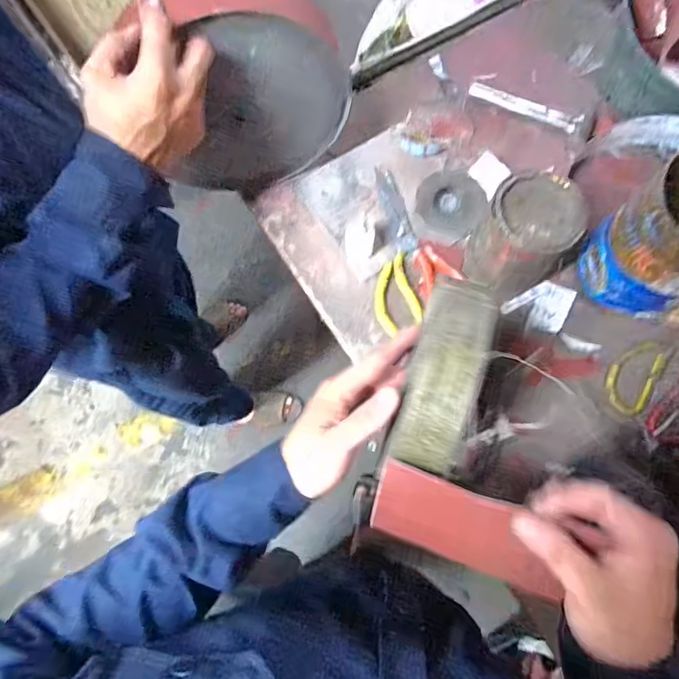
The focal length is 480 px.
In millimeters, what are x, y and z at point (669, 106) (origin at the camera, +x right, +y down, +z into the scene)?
(423, -299, 612)

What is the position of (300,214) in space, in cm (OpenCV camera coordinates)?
(-5.0, -16.3, 62.2)

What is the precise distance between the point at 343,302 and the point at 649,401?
0.373 meters

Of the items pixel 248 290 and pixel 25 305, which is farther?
pixel 248 290

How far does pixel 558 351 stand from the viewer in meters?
0.561

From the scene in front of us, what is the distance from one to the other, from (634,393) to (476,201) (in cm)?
29.5

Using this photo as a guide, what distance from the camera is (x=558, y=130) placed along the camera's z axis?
63.5 centimetres

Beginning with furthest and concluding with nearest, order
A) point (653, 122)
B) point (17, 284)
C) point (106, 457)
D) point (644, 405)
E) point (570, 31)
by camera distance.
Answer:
point (570, 31)
point (106, 457)
point (653, 122)
point (644, 405)
point (17, 284)

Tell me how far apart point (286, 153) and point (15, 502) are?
1.465m

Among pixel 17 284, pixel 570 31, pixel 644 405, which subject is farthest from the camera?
pixel 570 31

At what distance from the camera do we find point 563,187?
501 mm

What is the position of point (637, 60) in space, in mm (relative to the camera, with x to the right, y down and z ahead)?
(370, -347, 593)

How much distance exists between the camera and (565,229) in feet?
1.601

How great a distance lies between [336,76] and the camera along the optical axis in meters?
0.503

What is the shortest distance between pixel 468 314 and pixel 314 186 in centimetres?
38.3

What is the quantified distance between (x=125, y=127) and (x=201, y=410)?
0.753 metres

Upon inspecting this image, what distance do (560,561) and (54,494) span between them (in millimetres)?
1571

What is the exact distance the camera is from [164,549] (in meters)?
0.340

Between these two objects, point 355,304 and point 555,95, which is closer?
point 355,304

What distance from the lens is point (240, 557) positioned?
0.343m

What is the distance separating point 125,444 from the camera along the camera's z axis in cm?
148.5

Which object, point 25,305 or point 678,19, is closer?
point 25,305

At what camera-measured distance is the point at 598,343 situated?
56.9cm
